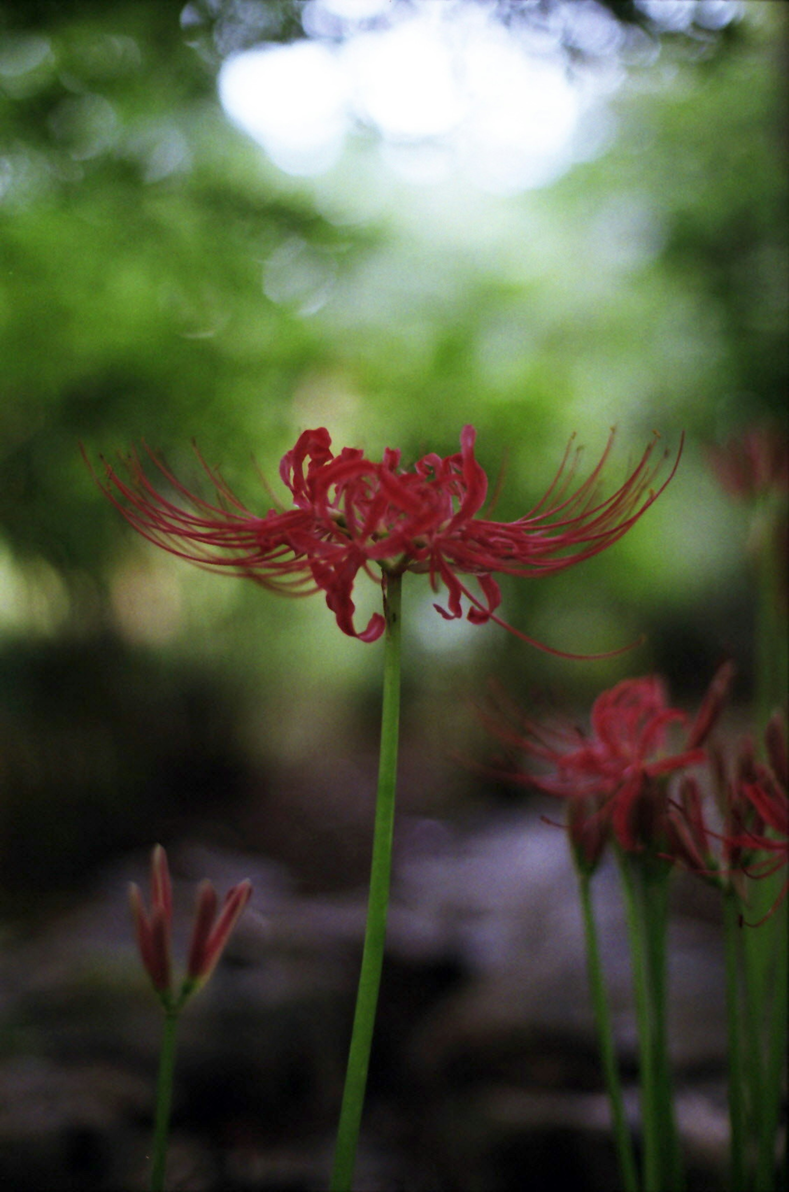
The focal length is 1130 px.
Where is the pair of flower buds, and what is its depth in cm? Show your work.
Position in the image: (202, 931)
Opposite edges: (160, 844), (173, 1010)
Apparent span = √((173 - 160)² + (1010 - 844)²) = 167 px
Physical span ≈ 5.6 cm
Depth = focal length × physical span / apparent span = 1130 × 5.6 / 167 = 37.9 cm
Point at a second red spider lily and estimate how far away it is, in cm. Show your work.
Position in the image: (389, 521)
Opposite edges: (131, 521), (656, 497)
Apparent span = √((656 - 131)² + (521 - 497)²) = 526 px
Physical span ≈ 16.3 cm
Depth = focal length × physical span / apparent span = 1130 × 16.3 / 526 = 35.0 cm
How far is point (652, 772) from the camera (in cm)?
42.1
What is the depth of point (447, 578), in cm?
33.7
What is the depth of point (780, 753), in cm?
41.9
